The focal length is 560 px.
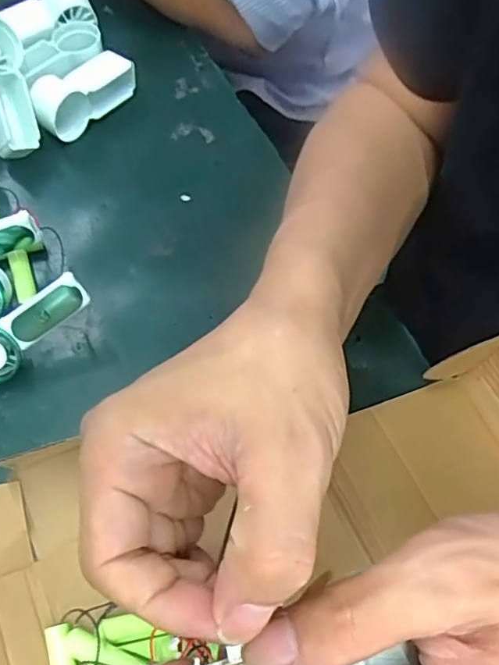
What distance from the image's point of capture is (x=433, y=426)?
352mm

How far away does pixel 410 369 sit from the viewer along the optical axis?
38.9cm

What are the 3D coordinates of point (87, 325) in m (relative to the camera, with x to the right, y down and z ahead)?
(-0.115, -0.004, 0.396)

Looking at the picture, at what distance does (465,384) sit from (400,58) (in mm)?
199

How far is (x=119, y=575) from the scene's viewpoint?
16.1cm

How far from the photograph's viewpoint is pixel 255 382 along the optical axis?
17.7 cm

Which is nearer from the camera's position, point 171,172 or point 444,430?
point 444,430

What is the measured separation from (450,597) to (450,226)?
279 mm

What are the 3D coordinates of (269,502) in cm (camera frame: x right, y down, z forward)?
(0.6, 4.7, 15.3)

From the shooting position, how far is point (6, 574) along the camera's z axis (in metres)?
0.299

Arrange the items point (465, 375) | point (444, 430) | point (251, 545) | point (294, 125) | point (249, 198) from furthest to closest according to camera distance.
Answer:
point (294, 125)
point (249, 198)
point (465, 375)
point (444, 430)
point (251, 545)

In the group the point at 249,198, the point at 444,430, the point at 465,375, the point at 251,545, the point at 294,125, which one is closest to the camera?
the point at 251,545

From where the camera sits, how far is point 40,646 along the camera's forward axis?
0.285 m

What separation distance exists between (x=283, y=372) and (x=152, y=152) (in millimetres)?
349

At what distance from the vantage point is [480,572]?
0.157 meters

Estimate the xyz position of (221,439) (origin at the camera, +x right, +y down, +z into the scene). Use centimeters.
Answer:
(-0.9, 3.4, 17.4)

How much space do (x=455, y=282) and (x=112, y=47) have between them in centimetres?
34.7

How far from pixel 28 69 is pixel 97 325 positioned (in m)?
0.225

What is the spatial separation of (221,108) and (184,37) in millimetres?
103

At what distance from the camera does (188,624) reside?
0.156 meters

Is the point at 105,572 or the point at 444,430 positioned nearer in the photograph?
the point at 105,572

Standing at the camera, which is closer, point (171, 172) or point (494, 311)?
point (494, 311)

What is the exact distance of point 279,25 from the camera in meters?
0.518
